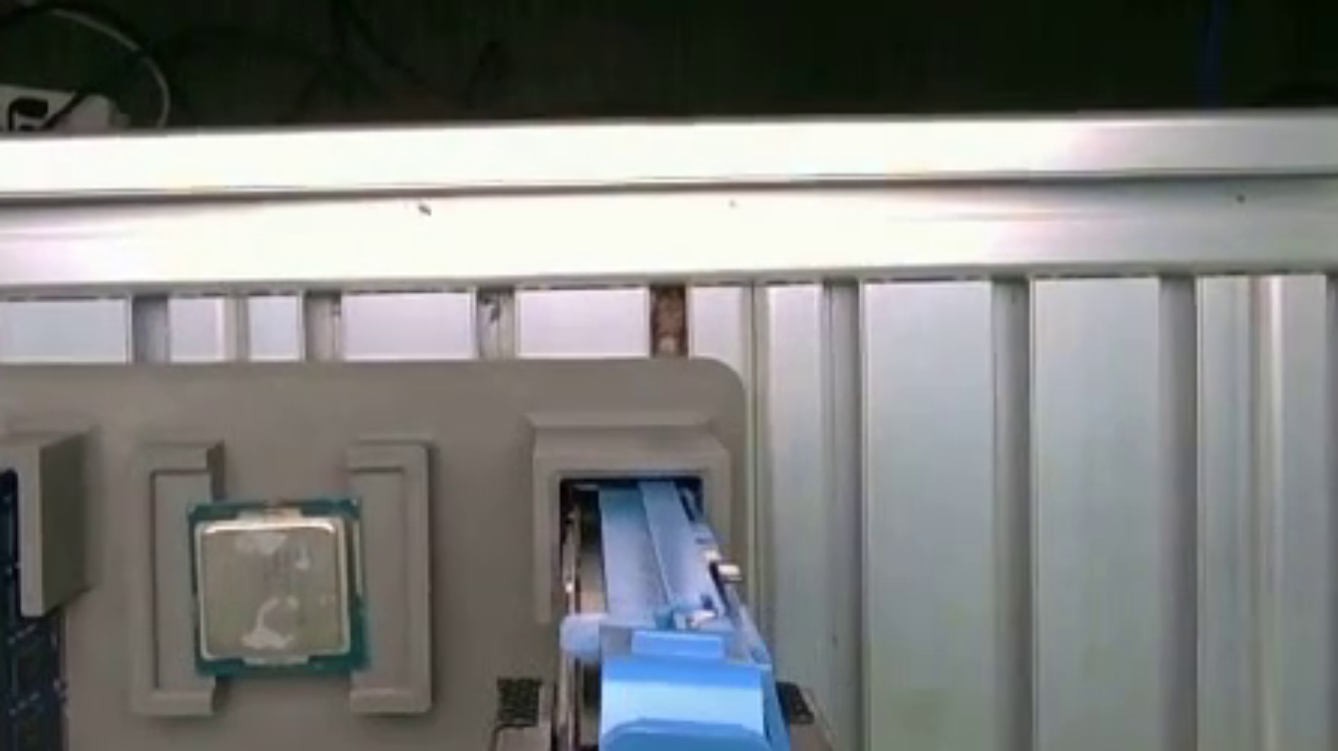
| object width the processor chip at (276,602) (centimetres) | 3.4 |
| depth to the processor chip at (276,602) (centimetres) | 25.4 |
